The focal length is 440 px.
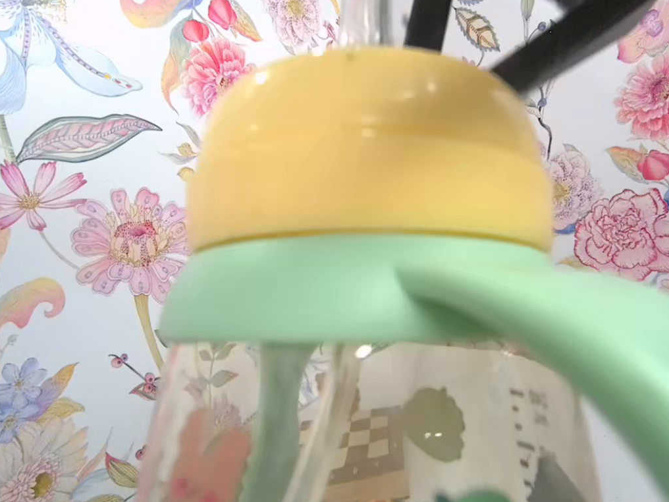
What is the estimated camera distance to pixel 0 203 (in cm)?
51.9

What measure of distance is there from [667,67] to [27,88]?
783 mm

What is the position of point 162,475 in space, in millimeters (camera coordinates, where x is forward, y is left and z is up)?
(66, 24, -29)

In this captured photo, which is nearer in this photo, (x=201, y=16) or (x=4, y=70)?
(x=4, y=70)

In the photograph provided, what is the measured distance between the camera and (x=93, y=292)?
0.58 metres

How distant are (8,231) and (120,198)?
119 millimetres

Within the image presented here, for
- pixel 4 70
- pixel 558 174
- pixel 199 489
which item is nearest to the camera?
pixel 199 489

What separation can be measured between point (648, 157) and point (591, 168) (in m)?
0.07

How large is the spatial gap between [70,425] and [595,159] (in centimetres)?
76.5

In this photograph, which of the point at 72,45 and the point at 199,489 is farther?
the point at 72,45

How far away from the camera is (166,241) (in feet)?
2.08

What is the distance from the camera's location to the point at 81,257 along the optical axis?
22.40 inches

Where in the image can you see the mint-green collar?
[298,294]

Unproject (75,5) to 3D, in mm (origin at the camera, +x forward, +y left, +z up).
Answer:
(562, 312, 282)

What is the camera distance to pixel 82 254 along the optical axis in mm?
569

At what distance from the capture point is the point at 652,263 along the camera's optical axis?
1.954ft

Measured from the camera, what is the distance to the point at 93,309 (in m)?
0.58

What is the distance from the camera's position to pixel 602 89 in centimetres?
58.9
